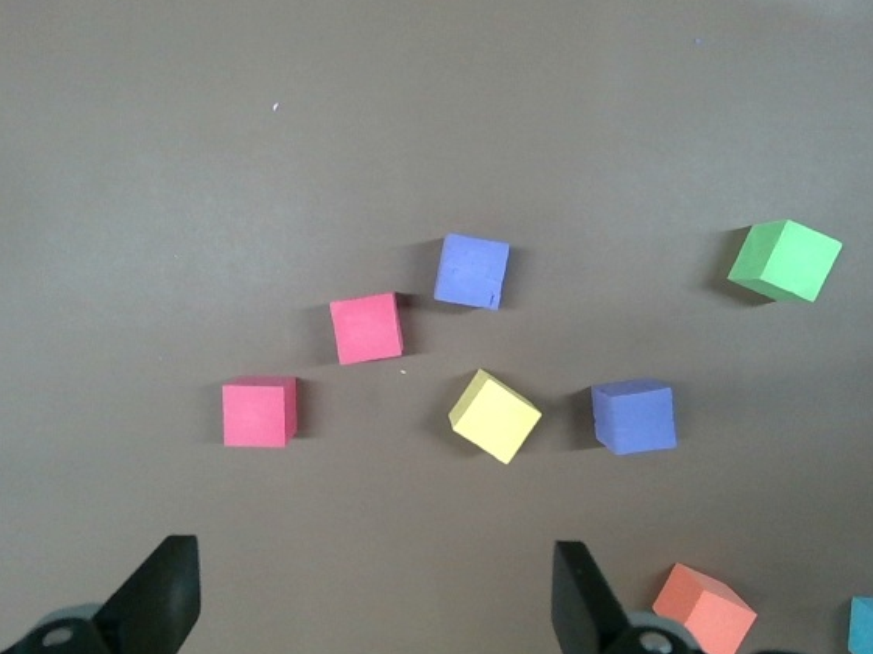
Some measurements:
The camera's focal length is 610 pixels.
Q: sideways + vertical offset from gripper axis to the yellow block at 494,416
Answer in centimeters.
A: It's 8.5 cm right and 4.2 cm down in the gripper's frame.
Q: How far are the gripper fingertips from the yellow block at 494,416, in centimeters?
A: Approximately 41.8 cm.
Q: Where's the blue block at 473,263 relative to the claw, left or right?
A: Hmm, right.
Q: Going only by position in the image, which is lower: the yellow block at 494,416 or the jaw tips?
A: In the image, the jaw tips appear lower than the yellow block at 494,416.
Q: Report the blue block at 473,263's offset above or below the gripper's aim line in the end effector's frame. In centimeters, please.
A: Should be 10.2 cm up.
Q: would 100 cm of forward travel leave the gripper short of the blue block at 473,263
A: no
